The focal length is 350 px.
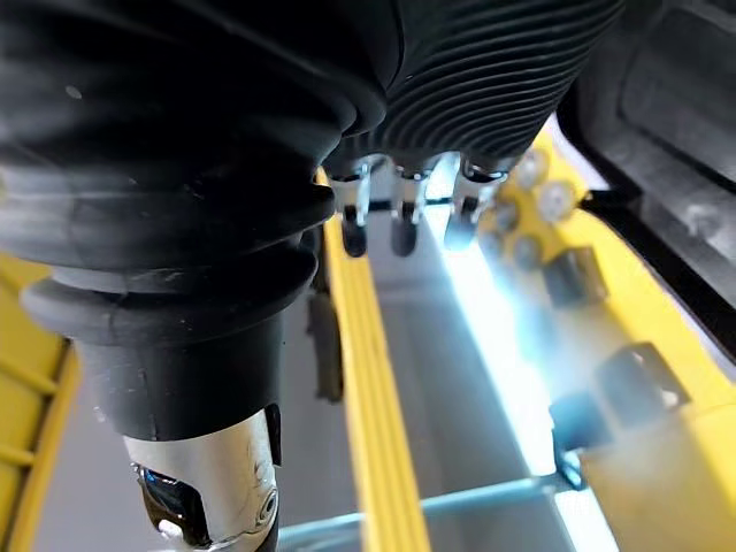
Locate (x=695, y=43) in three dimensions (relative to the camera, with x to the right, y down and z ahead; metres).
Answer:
(0.163, -0.122, 0.163)

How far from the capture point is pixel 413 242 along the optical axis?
0.185 meters

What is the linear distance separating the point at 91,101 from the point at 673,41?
25.7 centimetres

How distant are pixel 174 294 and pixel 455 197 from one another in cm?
12.8

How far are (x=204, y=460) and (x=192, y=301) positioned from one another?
39 millimetres

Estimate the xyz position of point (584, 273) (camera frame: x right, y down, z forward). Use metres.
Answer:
(0.442, -0.039, 0.688)

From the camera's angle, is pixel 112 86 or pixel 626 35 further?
pixel 626 35

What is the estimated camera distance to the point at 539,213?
0.791m

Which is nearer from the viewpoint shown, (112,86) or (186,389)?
(112,86)

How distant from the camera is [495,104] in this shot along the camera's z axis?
0.081 meters

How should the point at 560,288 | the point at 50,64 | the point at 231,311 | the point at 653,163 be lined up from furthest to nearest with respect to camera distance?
1. the point at 560,288
2. the point at 653,163
3. the point at 231,311
4. the point at 50,64

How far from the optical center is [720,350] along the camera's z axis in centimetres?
16.3

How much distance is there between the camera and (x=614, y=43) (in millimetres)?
207

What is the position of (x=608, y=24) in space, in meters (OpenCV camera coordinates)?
(0.048, -0.052, 0.066)

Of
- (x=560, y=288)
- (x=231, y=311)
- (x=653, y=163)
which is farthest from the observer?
(x=560, y=288)

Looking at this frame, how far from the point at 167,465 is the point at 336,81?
0.081 metres

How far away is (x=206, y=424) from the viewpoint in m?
0.072

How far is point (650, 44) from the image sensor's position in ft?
0.612

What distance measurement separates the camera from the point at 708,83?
160 mm

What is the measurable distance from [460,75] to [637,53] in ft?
0.671

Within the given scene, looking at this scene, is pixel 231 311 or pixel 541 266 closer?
pixel 231 311

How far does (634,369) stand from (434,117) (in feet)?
2.305

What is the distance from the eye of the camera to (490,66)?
0.070m
